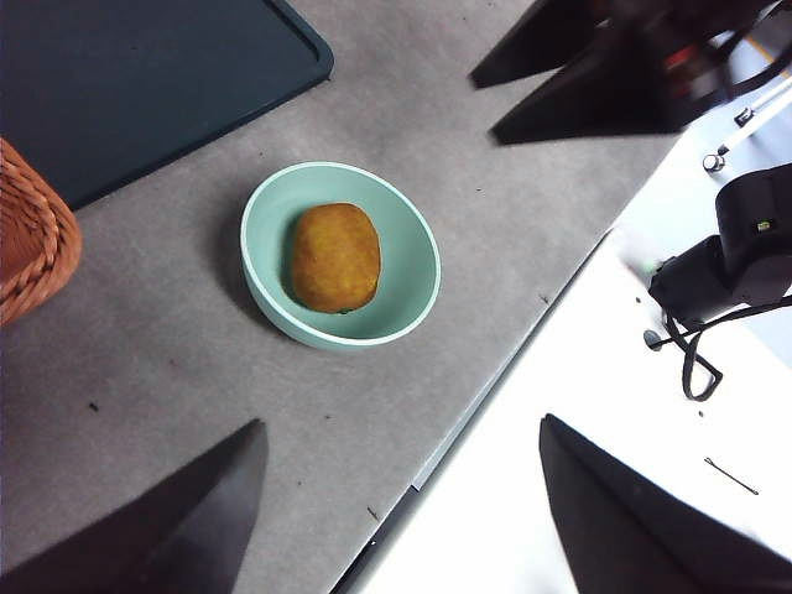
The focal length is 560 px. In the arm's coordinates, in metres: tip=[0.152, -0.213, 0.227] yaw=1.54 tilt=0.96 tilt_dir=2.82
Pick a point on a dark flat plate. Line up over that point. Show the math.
Dark flat plate: at (136, 73)
Where the gripper would land: (258, 553)
Offset right in the image ≈ -0.119 m
Offset up in the image ≈ 0.283 m
Image right, in the arm's axes = (cos(yaw), sin(yaw)) = (cos(1.54), sin(1.54)) = (0.031, 1.000)
Image up, in the arm's axes = (-sin(yaw), cos(yaw)) = (-1.000, 0.031)
Move = offset right × image right + offset up × image up = -0.119 × (0.031, 1.000) + 0.283 × (-1.000, 0.031) = (-0.287, -0.110) m
Goal = tip + move = (0.152, -0.213) + (-0.287, -0.110) = (-0.135, -0.323) m
Distance to move = √((-0.287)² + (-0.110)²) = 0.307 m
Lined up before the move (within 0.02 m)? 0.307 ≥ 0.02, so no
